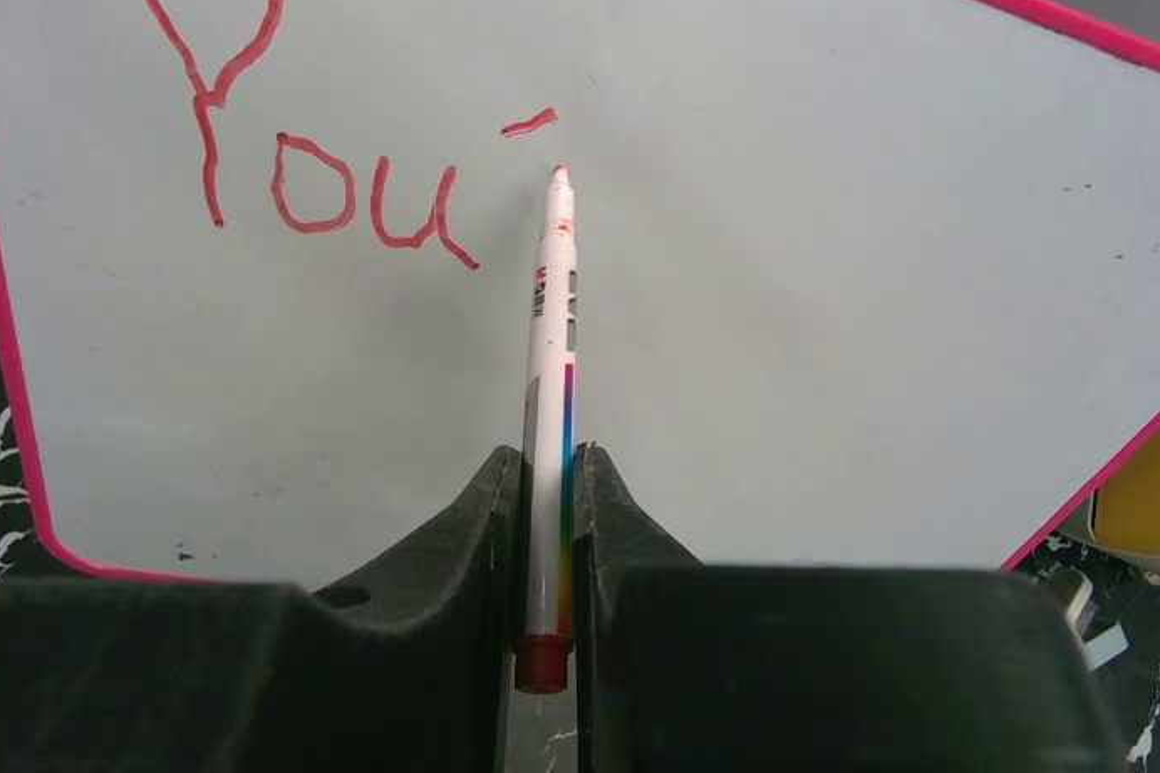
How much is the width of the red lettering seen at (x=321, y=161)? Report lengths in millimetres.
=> approx. 23 mm
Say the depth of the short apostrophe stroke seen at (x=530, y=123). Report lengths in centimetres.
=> approx. 19.4 cm
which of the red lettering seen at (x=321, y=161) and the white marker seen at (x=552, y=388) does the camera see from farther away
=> the red lettering
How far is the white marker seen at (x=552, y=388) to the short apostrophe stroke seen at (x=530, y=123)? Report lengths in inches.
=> approx. 3.4 in
